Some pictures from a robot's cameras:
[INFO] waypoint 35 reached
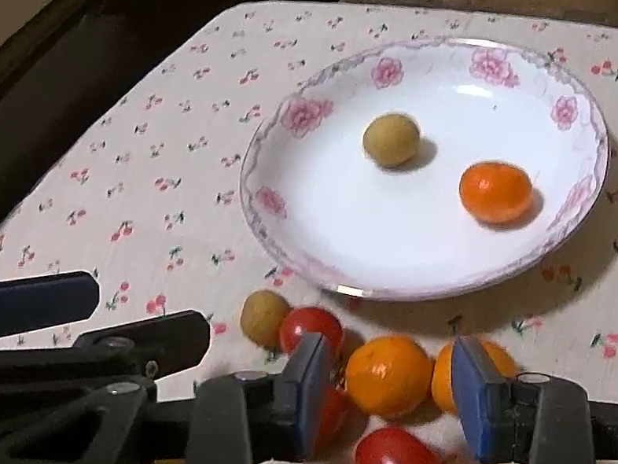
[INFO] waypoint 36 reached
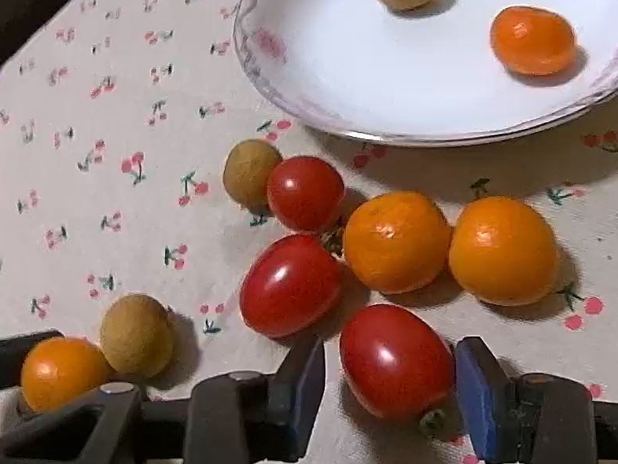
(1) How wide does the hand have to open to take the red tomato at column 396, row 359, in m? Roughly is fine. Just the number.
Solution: 0.03
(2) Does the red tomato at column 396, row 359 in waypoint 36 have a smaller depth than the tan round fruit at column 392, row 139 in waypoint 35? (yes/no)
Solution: yes
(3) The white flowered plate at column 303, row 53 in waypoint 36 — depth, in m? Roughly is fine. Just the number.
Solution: 0.26
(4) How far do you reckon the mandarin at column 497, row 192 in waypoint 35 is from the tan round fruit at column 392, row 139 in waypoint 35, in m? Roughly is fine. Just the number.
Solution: 0.07
